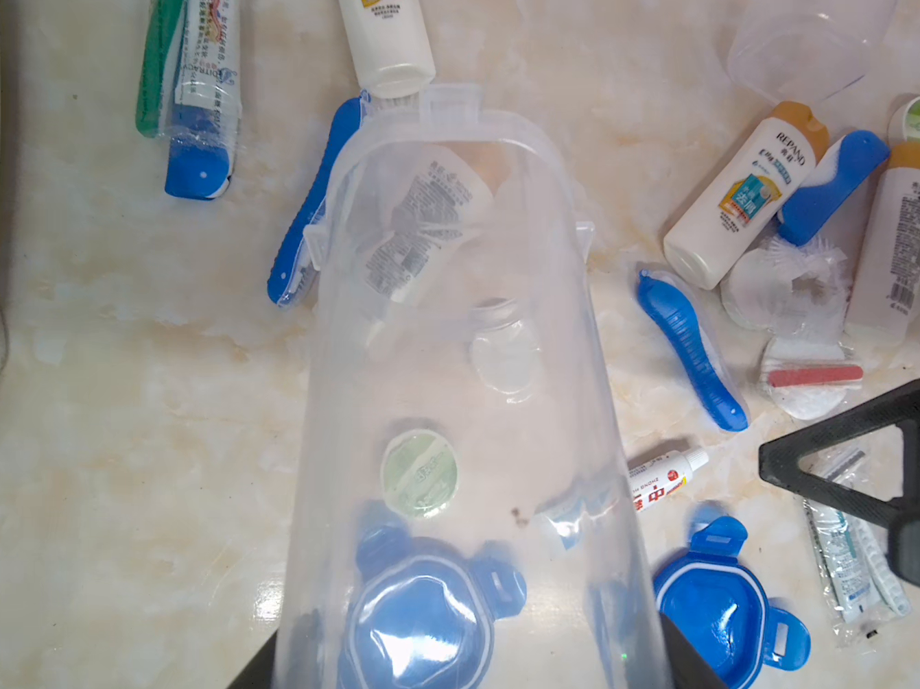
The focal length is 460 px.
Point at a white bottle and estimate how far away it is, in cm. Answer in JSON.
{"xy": [400, 20], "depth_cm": 22.9}
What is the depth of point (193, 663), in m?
0.234
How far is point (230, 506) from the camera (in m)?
0.237
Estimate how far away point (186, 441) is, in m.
0.234
